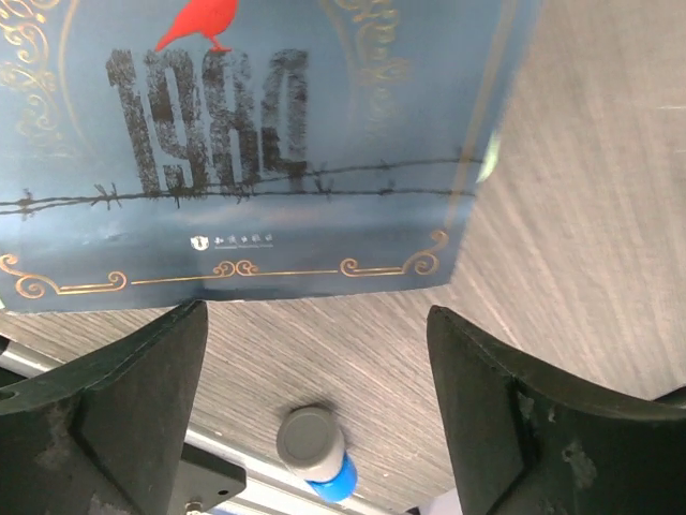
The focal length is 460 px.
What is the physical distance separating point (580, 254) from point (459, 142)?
112 mm

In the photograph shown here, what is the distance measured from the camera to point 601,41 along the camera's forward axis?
14.6 centimetres

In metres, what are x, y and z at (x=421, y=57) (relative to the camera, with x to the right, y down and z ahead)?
(0.019, -0.048, 0.113)

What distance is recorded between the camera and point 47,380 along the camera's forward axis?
81mm

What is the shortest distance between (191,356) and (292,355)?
0.09 metres

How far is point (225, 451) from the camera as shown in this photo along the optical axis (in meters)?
0.26

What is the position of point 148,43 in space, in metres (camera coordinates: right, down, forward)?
(-0.043, -0.047, 0.099)

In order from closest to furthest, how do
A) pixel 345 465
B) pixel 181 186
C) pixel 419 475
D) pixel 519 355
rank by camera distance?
1. pixel 519 355
2. pixel 181 186
3. pixel 345 465
4. pixel 419 475

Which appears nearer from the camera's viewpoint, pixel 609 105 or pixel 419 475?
pixel 609 105

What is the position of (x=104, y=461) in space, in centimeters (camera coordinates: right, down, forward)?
(-4.1, 3.5, 7.8)

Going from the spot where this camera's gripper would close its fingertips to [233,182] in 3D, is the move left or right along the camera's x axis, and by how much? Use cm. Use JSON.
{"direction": "left", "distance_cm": 2.0}

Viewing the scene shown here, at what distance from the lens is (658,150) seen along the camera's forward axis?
0.18 metres

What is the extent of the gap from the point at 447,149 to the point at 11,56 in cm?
10.7

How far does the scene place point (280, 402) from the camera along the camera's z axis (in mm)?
239

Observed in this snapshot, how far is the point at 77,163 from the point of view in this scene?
113 mm

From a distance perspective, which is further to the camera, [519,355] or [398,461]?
[398,461]

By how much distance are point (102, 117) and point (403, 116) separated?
0.07 metres

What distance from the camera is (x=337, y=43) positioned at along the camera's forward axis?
10.7cm

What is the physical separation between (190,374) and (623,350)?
249 millimetres

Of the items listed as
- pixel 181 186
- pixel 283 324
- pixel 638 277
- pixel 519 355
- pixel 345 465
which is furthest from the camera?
pixel 345 465

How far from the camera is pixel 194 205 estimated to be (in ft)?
0.42

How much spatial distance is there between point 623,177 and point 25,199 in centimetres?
20.4

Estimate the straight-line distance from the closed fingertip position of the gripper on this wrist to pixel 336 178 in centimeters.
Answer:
4.4

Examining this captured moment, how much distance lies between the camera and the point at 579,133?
166 mm

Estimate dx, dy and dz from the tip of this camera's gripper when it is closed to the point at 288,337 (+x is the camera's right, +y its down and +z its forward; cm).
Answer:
(-1.5, 1.8, 5.8)

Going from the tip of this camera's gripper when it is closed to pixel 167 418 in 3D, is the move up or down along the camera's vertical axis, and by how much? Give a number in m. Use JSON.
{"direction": "down", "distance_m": 0.022}

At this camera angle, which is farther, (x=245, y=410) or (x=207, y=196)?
(x=245, y=410)
